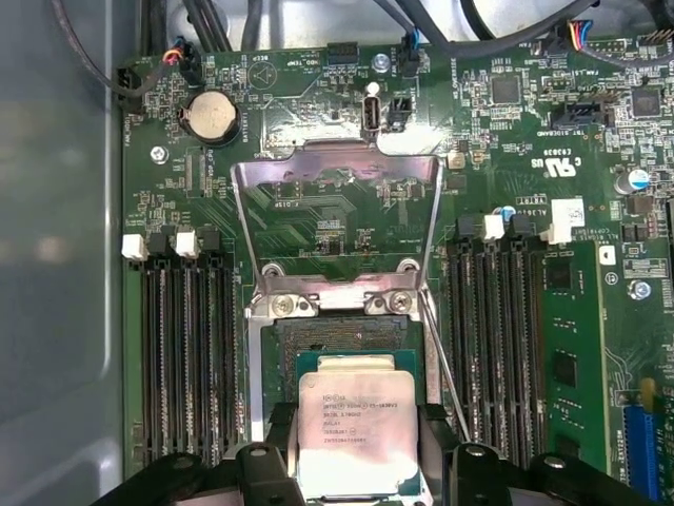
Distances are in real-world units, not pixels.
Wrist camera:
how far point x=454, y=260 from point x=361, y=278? 3.8 centimetres
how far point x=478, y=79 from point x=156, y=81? 13.1 centimetres
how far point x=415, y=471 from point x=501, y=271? 8.2 centimetres
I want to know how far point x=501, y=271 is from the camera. 16.6 centimetres
